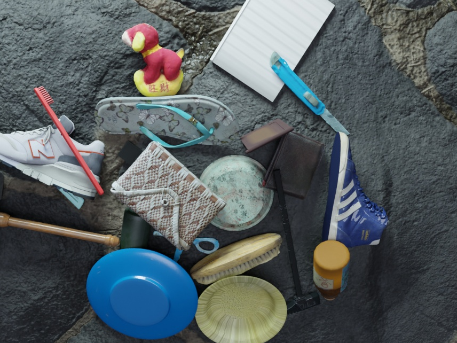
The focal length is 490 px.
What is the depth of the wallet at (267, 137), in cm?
90.0
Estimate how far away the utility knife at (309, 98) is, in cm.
94.0
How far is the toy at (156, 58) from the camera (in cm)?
88.3
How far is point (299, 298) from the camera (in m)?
0.95
